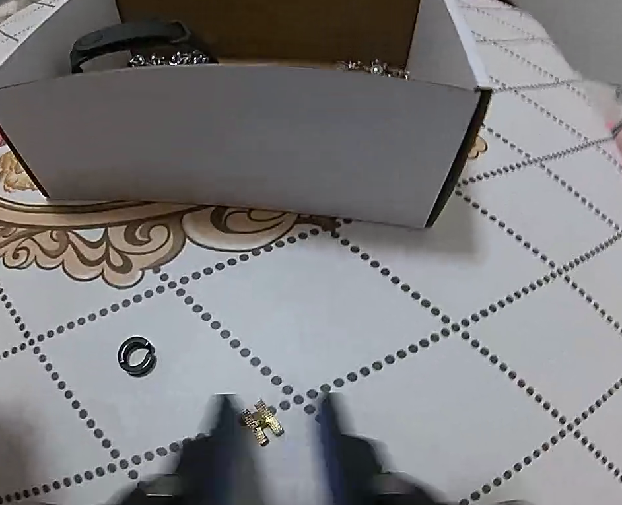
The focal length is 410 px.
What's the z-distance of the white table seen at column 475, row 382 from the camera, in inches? Estimated at 5.2 in.
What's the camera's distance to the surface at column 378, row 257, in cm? I'd say 15.5 cm.
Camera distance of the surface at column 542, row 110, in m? About 0.219 m.
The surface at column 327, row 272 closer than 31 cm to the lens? Yes
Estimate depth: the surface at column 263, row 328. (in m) About 0.138 m.
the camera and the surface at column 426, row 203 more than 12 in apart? No
